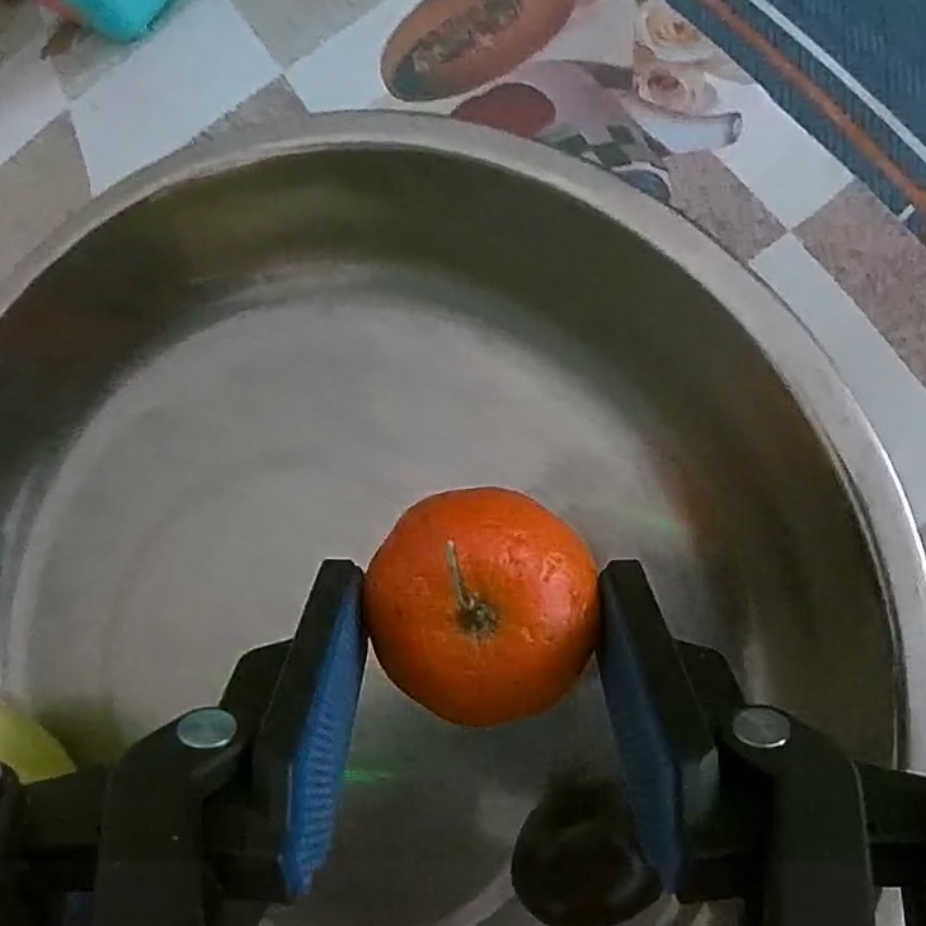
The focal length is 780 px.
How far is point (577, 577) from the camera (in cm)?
10.9
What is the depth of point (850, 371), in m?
0.14
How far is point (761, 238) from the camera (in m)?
0.15
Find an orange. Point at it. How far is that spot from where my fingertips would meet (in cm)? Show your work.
Where the fingertips would meet: at (479, 597), depth ~ 12.9 cm
Orange: at (479, 590), depth ~ 10.6 cm
Forward = object depth - fingertip depth = 10.6 - 12.9 = -2.3 cm
Right of the fingertips ~ 0.0 cm
Down from the fingertips ~ -0.8 cm
Total distance = sqrt(forward**2 + right**2 + down**2) = sqrt((-2.3)**2 + 0.0**2 + (-0.8)**2) = 2.4 cm
